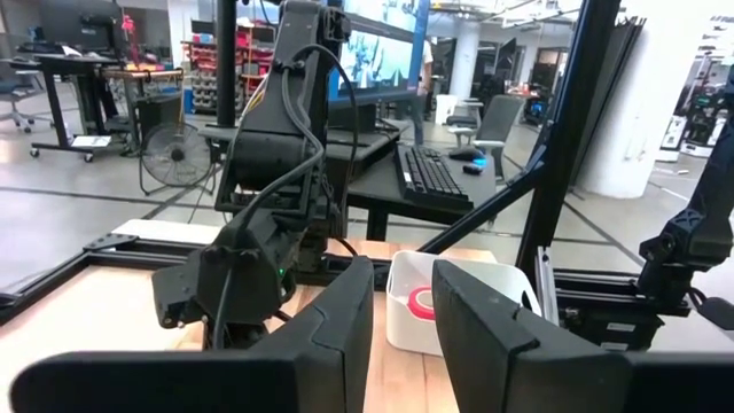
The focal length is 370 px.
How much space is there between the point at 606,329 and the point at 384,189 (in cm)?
53.0

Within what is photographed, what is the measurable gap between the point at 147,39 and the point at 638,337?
500.9 cm

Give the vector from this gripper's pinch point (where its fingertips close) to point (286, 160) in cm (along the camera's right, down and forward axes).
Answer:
(-8.1, -6.1, 20.4)

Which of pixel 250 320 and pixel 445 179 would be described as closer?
pixel 250 320

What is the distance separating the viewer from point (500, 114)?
2.387 m

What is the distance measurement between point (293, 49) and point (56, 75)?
14.238 ft

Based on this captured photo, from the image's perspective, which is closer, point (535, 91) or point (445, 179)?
point (445, 179)

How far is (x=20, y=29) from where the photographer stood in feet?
11.341

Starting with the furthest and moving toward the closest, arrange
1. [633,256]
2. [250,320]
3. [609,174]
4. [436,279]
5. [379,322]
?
[609,174] > [633,256] > [379,322] > [250,320] > [436,279]

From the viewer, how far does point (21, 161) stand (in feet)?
11.239

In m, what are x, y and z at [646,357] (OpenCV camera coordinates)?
(0.027, 0.014, 0.035)

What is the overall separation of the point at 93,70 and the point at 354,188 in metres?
3.847

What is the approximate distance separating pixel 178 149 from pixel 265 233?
3.396 m

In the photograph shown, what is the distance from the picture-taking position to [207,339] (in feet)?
1.226

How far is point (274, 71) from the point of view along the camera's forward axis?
35.7 cm

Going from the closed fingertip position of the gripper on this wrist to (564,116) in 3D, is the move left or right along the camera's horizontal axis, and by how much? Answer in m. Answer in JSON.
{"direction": "right", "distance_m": 0.268}

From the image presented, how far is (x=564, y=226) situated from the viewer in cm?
317.2

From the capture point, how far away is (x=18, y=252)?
2065 mm

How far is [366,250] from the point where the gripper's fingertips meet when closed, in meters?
0.632

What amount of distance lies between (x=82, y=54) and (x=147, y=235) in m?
4.027

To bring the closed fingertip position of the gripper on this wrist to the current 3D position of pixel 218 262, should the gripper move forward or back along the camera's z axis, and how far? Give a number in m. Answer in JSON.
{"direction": "forward", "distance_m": 0.151}

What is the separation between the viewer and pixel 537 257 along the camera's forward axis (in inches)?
22.98

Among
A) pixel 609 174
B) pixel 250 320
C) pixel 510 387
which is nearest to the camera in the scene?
pixel 510 387

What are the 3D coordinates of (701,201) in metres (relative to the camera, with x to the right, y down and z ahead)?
(0.504, -0.013, 0.559)

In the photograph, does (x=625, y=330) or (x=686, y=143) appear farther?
(x=686, y=143)

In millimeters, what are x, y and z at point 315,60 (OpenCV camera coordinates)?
(-56, -153, 379)

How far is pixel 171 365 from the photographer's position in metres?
0.035
